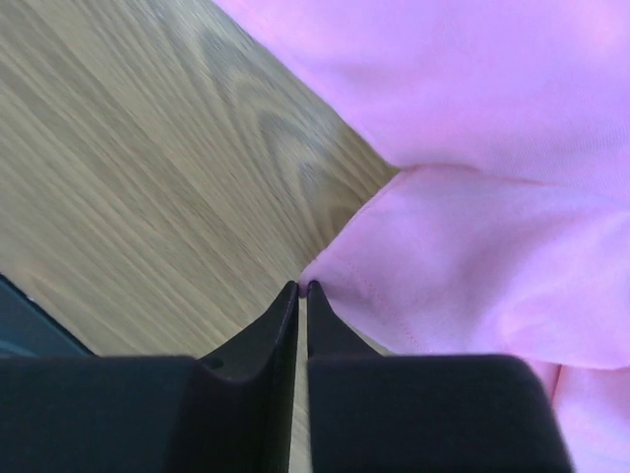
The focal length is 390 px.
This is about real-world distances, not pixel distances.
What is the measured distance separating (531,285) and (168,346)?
179 millimetres

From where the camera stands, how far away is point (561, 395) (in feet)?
0.50

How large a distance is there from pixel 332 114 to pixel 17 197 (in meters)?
0.15

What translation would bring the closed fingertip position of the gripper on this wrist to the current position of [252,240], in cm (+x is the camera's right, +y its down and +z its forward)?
(-2.1, -1.9, 0.9)

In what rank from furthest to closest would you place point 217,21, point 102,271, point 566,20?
point 102,271 → point 217,21 → point 566,20

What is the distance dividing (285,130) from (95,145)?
8.0 cm

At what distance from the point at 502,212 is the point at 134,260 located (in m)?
0.16

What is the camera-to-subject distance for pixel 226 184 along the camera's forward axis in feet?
0.48

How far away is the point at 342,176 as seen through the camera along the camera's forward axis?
13.4cm

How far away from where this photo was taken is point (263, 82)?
12.3 centimetres

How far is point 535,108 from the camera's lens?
0.11 m

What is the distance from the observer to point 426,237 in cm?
13.8

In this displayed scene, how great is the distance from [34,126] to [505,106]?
0.567 feet

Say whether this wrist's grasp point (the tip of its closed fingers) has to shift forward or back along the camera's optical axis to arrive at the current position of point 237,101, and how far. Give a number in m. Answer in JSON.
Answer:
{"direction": "back", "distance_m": 0.021}

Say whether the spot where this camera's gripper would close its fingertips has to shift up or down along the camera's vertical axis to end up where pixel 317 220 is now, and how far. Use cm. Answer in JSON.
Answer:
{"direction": "up", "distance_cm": 2.7}

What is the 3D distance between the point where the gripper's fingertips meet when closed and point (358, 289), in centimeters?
2.3

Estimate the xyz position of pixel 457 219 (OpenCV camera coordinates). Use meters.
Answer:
(0.047, -0.007, 0.131)

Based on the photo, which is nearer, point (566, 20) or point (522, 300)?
point (566, 20)

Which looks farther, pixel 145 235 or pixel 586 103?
pixel 145 235

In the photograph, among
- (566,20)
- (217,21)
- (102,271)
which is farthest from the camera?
(102,271)

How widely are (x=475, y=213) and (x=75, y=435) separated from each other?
12.4 cm

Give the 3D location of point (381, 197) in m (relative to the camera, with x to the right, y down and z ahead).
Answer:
(0.022, -0.014, 0.134)

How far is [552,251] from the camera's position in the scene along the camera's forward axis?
12.5 centimetres

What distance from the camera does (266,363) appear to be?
0.07 meters

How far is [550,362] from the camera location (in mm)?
147

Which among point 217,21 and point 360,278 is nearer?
point 217,21

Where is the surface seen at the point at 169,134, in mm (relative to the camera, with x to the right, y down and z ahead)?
(-54, -38, 141)
